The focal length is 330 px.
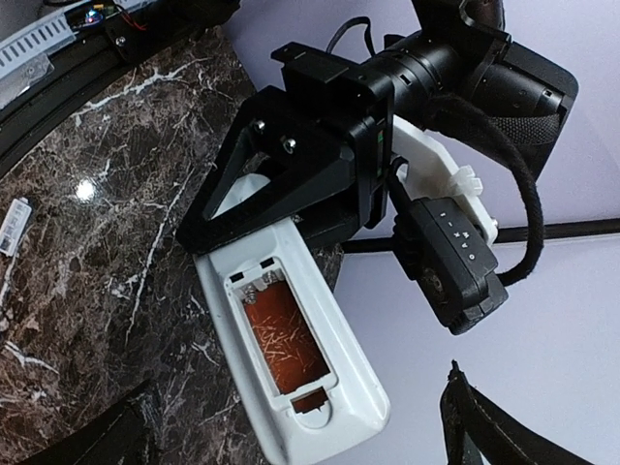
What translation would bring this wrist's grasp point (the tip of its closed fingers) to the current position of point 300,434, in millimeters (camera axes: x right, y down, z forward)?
(0, 13, 0)

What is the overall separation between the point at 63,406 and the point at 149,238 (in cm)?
24.3

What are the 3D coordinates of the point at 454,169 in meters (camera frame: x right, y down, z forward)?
(0.064, -0.027, 0.126)

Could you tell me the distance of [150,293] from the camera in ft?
1.331

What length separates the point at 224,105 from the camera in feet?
1.827

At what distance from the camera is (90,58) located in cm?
32.5

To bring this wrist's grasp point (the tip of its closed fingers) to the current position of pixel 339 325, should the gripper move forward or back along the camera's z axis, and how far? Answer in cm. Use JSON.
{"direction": "forward", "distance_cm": 2.2}

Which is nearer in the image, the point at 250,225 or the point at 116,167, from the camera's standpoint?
the point at 250,225

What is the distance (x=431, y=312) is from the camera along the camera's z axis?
759 mm

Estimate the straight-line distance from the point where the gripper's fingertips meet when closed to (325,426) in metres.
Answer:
0.013

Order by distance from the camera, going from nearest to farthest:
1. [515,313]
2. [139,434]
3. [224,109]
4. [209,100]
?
[139,434], [209,100], [224,109], [515,313]

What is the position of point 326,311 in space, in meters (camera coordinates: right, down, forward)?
(0.009, 0.028, 0.117)

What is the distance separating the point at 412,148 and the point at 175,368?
0.433m

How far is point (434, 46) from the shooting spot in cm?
17.0

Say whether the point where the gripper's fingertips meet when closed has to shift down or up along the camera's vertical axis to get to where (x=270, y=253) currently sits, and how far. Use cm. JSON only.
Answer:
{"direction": "up", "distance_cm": 4.4}

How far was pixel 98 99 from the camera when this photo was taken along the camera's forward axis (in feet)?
1.124

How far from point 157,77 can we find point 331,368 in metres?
0.481

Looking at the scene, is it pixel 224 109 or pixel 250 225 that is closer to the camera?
pixel 250 225

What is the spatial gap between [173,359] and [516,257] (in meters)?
0.824

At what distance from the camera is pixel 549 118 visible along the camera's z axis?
131 mm

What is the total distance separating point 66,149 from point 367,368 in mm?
384

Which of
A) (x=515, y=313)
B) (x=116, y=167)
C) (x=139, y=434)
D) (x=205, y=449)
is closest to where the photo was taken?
(x=139, y=434)

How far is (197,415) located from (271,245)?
44.1cm

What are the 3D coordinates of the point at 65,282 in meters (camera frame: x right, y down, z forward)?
(-0.261, 0.055, 0.302)

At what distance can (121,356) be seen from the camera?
354mm

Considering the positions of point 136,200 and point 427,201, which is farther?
point 136,200

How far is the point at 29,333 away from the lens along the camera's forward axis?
25.5cm
